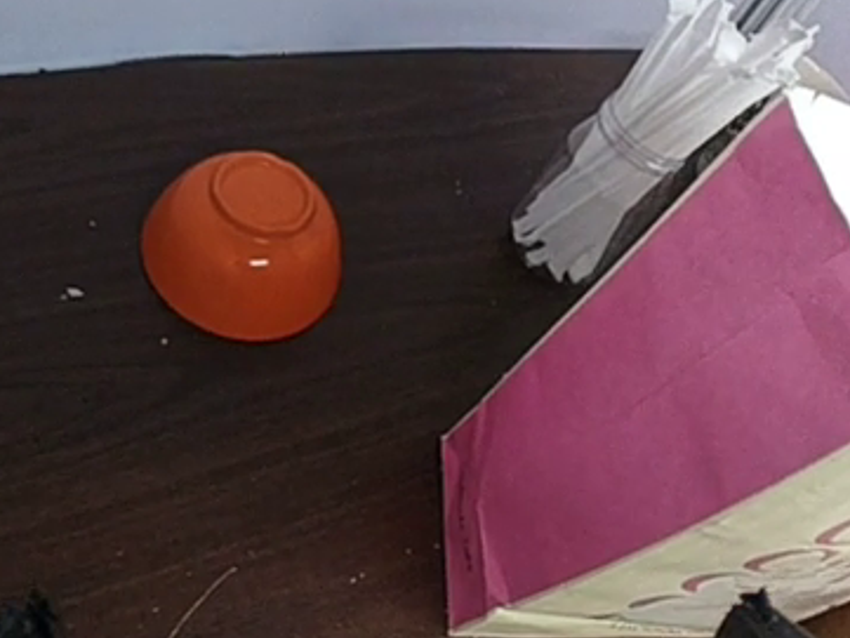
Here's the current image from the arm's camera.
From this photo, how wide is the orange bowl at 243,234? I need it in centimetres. Looks like 10.8 cm.
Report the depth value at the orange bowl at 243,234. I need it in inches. Around 15.6 in.
